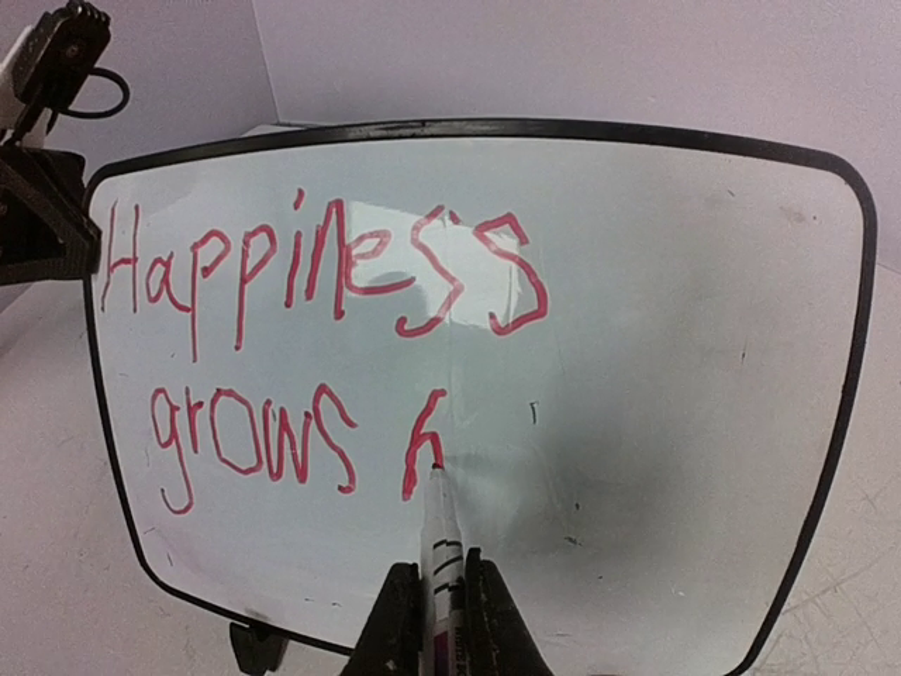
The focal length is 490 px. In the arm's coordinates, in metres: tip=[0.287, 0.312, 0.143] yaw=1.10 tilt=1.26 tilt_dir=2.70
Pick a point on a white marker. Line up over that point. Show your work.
White marker: at (442, 541)
Going straight down, the gripper lands at: (471, 665)
Error right in the picture ≈ -0.002 m
Error up in the picture ≈ 0.008 m
Picture right, in the arm's axes = (cos(yaw), sin(yaw)) = (cos(1.10), sin(1.10)) = (0.454, 0.891)
Picture up, in the arm's axes = (-sin(yaw), cos(yaw)) = (-0.891, 0.454)
Move = error right · picture right + error up · picture up = -0.002 · (0.454, 0.891) + 0.008 · (-0.891, 0.454) = (-0.008, 0.002) m
Target = tip + move = (0.287, 0.312) + (-0.008, 0.002) = (0.279, 0.314) m
Distance to move = √((-0.008)² + 0.002²) = 0.008 m
Lined up before moving (within 0.02 m)? 0.008 < 0.02, so yes
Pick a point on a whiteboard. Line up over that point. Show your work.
Whiteboard: at (601, 323)
Going straight down, the gripper lands at: (471, 665)
Error right in the picture ≈ 0.044 m
Error up in the picture ≈ 0.065 m
Picture right, in the arm's axes = (cos(yaw), sin(yaw)) = (cos(1.10), sin(1.10)) = (0.454, 0.891)
Picture up, in the arm's axes = (-sin(yaw), cos(yaw)) = (-0.891, 0.454)
Move = error right · picture right + error up · picture up = 0.044 · (0.454, 0.891) + 0.065 · (-0.891, 0.454) = (-0.038, 0.069) m
Target = tip + move = (0.287, 0.312) + (-0.038, 0.069) = (0.249, 0.381) m
Distance to move = √((-0.038)² + 0.069²) = 0.079 m
Lined up before moving (within 0.02 m)? 0.079 ≥ 0.02, so no
